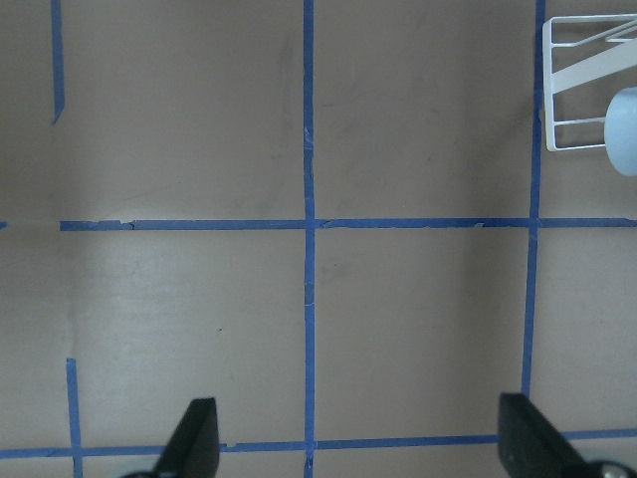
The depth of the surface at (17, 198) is 0.457 m.
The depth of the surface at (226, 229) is 0.472 m.
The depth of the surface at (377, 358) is 0.496 m.
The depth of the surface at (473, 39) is 0.469 m.
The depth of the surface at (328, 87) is 0.465 m.
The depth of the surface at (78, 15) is 0.443 m.
